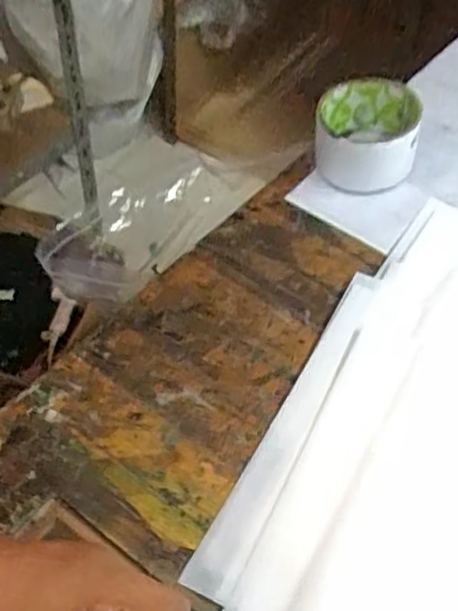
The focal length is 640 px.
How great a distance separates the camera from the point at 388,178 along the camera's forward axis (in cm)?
54.6

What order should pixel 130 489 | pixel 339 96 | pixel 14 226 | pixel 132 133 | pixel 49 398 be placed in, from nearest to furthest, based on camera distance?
pixel 130 489
pixel 49 398
pixel 339 96
pixel 14 226
pixel 132 133

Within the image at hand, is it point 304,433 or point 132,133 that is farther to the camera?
point 132,133

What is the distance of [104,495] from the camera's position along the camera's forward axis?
1.231 ft

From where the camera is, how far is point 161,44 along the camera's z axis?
5.284 feet

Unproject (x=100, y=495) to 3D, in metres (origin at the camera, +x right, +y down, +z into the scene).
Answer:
(-0.078, 0.116, 0.374)

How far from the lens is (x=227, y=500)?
1.232ft

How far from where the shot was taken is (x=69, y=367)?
433 mm

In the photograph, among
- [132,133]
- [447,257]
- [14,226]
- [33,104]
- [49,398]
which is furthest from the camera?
[132,133]

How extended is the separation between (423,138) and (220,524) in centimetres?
37.3

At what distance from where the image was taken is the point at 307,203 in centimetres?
54.7

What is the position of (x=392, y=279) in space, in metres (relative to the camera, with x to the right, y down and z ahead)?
(0.124, -0.017, 0.494)

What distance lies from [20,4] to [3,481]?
3.678 feet

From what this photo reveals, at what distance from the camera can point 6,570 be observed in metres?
0.27

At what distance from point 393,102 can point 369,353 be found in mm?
236

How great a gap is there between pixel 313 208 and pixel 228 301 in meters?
0.12

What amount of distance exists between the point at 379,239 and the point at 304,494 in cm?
22.7

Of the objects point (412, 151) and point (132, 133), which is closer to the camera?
point (412, 151)

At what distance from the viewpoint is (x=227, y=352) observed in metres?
0.45

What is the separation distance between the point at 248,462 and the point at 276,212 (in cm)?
22.9

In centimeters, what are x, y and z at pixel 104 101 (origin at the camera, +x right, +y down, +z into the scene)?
(-29.8, -46.9, 166.7)

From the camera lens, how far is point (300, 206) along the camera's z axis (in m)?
0.55

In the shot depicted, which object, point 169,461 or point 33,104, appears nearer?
point 169,461
